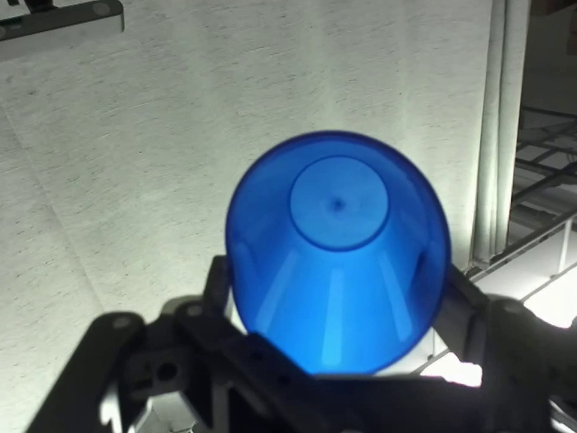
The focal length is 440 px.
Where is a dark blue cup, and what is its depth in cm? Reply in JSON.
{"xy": [338, 258], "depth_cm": 16.2}
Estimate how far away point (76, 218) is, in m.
1.051
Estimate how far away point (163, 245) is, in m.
1.214
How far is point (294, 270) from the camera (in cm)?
16.2
